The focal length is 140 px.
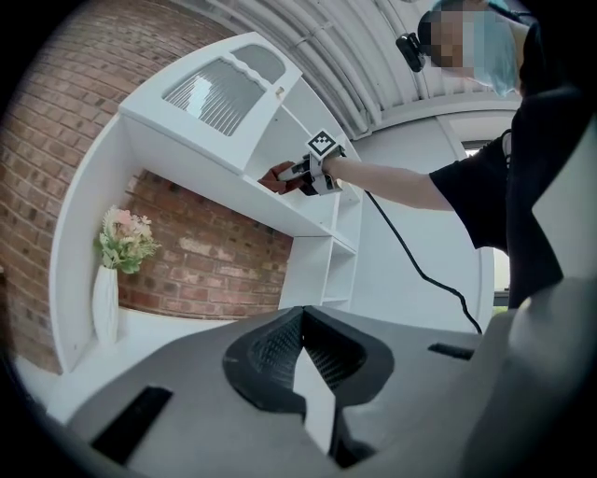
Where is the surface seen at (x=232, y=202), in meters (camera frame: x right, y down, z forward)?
(-0.227, -0.118, 0.441)

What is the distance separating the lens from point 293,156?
0.604 m

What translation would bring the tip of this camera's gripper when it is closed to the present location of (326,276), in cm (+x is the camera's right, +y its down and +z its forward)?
(9.2, 10.1, 42.6)

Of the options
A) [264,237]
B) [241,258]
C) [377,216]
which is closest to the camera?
[241,258]

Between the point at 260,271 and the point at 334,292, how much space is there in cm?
42.8

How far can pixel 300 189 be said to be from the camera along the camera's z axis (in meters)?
0.411

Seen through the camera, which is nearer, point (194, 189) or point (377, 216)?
point (194, 189)

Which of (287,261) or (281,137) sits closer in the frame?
(281,137)

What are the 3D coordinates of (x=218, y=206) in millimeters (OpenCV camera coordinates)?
(-338, -127, 531)

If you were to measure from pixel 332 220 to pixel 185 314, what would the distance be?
0.705 meters

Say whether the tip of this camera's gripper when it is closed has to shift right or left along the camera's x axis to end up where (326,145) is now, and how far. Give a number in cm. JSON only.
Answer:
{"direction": "right", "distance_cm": 5.3}

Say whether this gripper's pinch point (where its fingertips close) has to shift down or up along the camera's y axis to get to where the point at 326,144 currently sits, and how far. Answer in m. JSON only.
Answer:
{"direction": "up", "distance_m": 0.277}

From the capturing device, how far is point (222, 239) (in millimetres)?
546

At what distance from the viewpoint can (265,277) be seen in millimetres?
696

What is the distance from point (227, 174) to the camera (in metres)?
0.286

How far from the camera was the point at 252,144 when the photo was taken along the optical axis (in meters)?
0.286

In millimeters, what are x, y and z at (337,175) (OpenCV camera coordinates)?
(93, -154, 333)

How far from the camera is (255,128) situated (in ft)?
0.950

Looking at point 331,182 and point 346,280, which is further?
point 346,280

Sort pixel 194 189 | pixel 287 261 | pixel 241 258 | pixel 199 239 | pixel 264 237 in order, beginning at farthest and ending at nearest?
1. pixel 287 261
2. pixel 264 237
3. pixel 241 258
4. pixel 199 239
5. pixel 194 189

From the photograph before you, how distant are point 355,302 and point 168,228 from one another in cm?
119.8

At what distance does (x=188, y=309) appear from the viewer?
0.430 metres

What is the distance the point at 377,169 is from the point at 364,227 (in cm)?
94.6

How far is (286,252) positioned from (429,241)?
967mm

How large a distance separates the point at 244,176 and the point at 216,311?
55.2 centimetres

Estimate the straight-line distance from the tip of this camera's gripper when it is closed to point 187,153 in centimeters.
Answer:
35.4

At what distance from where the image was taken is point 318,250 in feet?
1.958
